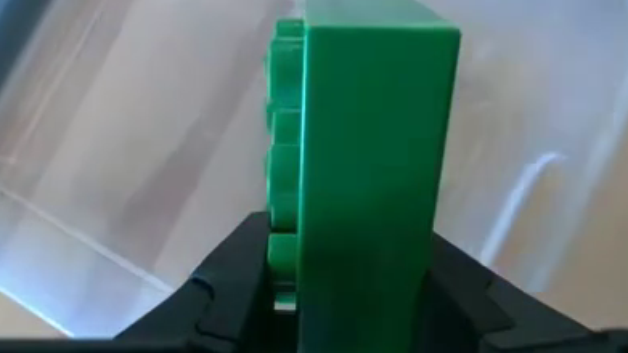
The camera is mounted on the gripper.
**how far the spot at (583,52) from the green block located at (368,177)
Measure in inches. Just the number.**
5.7

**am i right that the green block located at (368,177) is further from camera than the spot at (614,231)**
no

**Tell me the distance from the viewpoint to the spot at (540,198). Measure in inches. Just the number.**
7.1

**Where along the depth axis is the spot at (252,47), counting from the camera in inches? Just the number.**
7.6

